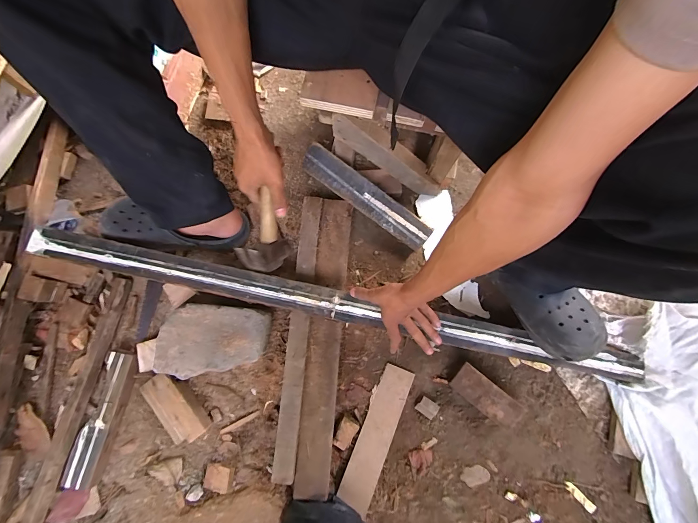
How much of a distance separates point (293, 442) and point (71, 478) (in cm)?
41.2

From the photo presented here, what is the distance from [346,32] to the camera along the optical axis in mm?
328

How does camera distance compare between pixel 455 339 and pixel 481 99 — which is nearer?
pixel 481 99

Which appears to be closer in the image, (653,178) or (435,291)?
(653,178)

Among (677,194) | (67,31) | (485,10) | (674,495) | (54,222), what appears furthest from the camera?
(54,222)

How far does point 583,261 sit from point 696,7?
0.29m

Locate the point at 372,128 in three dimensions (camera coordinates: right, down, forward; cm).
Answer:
(4.1, -22.7, 53.0)

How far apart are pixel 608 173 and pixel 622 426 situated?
1.892ft

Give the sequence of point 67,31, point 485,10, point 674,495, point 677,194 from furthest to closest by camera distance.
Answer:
point 674,495 → point 67,31 → point 485,10 → point 677,194

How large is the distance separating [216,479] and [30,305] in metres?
0.50

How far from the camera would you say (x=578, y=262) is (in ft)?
1.26

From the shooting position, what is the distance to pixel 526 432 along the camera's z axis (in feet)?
1.94

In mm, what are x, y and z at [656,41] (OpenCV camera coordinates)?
(161, -115, 162)

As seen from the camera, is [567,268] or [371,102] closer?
[567,268]

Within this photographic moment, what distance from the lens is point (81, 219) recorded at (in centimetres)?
68.8

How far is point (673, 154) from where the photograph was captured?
7.77 inches

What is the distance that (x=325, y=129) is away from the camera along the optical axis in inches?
28.61

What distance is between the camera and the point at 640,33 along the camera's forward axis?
164 mm

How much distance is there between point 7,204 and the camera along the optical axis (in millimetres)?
687

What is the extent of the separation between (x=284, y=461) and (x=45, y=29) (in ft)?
2.23

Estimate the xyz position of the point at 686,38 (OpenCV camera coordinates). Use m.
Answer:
(0.170, -0.113, 0.157)

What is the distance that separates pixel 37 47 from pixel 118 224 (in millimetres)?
300

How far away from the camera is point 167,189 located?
1.687 ft
